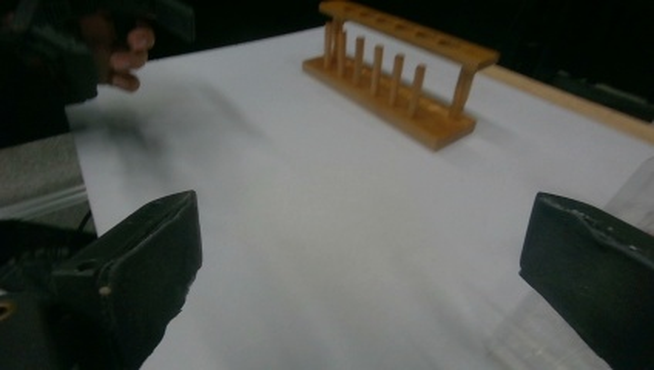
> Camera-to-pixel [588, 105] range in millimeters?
464 mm
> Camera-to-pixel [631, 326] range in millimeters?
63 mm
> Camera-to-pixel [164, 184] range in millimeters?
296 mm
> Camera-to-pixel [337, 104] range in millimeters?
412 mm
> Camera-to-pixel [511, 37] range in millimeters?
1375 mm
